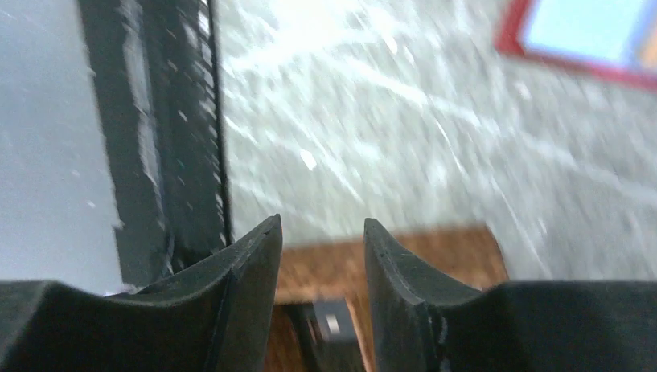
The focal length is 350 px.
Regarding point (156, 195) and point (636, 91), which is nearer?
point (636, 91)

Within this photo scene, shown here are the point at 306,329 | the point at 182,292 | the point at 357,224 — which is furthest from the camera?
the point at 306,329

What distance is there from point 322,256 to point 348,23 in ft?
0.563

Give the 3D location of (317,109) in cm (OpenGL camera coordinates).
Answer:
(-0.9, 5.9, -26.7)

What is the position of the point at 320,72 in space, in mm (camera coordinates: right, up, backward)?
(-6, 84, -259)

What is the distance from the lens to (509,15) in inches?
8.42

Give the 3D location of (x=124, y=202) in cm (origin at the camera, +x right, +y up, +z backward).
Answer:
(-19.6, -1.5, -33.6)

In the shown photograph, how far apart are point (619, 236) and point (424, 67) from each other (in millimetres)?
181

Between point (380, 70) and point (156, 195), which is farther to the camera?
point (156, 195)

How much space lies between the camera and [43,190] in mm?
360

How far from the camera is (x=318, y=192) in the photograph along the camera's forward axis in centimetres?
28.8

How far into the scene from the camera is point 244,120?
286mm

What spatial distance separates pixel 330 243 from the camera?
29.3cm

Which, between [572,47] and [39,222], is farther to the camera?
[39,222]

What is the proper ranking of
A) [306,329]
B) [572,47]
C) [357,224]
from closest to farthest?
[572,47] < [357,224] < [306,329]

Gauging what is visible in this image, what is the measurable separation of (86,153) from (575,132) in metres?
0.408

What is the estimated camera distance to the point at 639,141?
22.0 centimetres

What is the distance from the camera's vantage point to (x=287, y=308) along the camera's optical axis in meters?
0.322

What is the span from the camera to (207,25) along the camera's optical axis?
0.270 meters

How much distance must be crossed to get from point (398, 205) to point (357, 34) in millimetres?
130

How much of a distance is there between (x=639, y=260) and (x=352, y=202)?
209mm

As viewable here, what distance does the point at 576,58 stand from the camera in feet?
0.679

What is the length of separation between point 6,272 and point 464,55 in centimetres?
53.9
